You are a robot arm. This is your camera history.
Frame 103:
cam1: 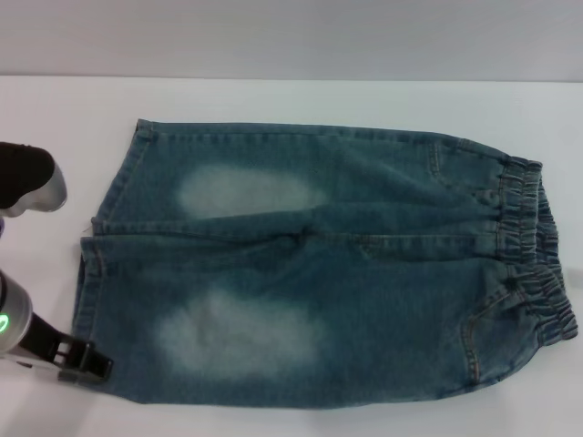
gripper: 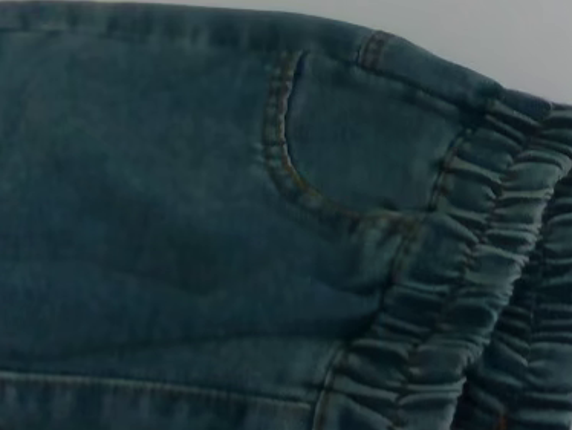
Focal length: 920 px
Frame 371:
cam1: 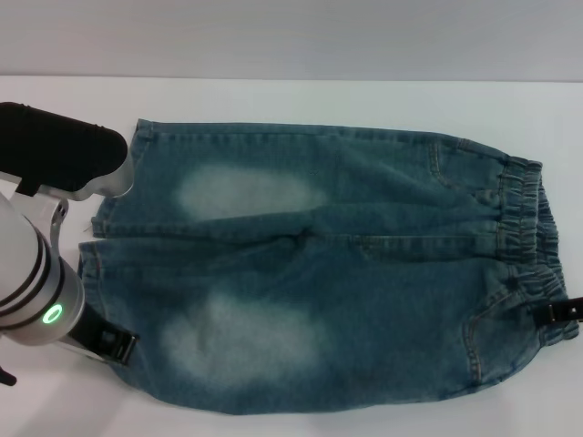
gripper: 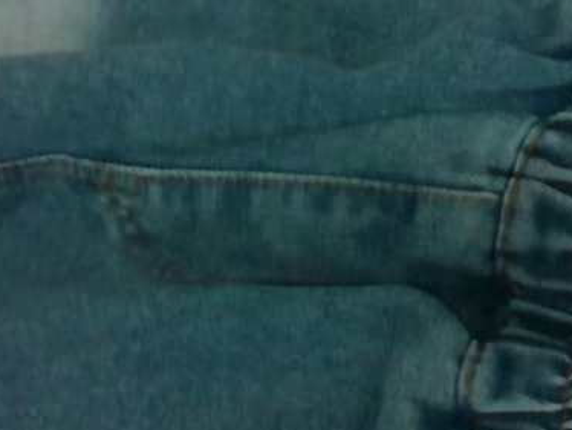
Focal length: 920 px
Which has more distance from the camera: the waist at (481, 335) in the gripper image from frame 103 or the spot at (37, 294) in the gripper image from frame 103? the spot at (37, 294) in the gripper image from frame 103
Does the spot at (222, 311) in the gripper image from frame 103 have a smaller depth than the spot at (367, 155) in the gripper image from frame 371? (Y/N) N
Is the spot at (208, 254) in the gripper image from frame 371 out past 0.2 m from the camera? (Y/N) Y
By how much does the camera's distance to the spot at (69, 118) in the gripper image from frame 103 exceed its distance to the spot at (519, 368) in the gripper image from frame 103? 0.114 m
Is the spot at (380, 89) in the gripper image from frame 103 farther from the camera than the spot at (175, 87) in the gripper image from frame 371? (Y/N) Y
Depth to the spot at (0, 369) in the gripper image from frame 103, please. 0.349 m
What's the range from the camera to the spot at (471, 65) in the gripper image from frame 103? 0.363 m
